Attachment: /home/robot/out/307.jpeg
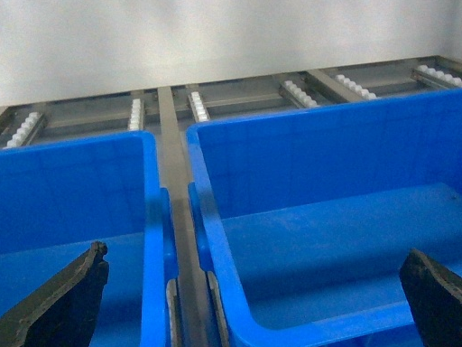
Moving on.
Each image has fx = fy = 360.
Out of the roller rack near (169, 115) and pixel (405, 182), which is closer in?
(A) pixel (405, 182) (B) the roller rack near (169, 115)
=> (A) pixel (405, 182)
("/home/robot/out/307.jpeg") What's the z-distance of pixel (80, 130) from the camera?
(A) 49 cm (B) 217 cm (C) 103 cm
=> (C) 103 cm
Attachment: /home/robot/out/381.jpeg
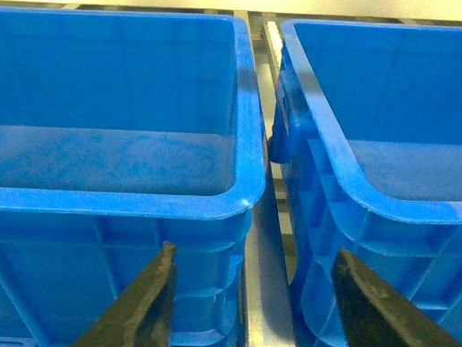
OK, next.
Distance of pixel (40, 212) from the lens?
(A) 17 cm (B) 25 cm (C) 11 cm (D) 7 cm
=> (A) 17 cm
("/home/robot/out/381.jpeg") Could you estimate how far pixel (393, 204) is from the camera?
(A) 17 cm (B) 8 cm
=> (A) 17 cm
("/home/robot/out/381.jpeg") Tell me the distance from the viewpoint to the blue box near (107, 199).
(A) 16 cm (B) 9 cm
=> (A) 16 cm
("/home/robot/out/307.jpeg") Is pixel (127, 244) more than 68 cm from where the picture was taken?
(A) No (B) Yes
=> (A) No
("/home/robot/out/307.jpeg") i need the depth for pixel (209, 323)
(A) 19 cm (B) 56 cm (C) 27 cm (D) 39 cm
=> (D) 39 cm
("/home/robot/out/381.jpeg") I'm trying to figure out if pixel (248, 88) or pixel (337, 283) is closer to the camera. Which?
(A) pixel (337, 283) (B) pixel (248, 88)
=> (A) pixel (337, 283)
